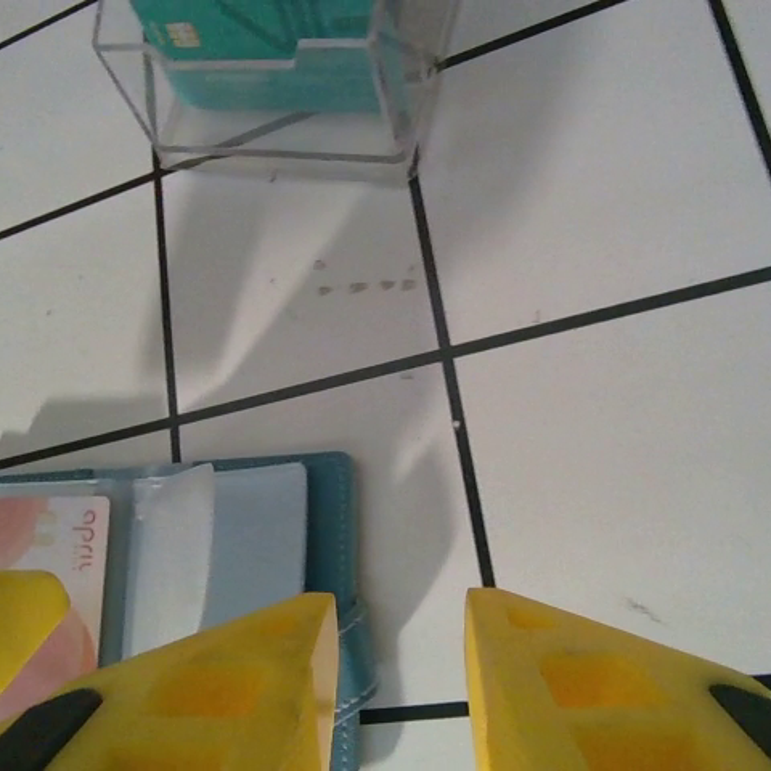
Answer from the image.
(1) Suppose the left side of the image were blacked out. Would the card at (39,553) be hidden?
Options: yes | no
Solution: yes
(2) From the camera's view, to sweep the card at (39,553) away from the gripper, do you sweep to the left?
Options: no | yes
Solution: yes
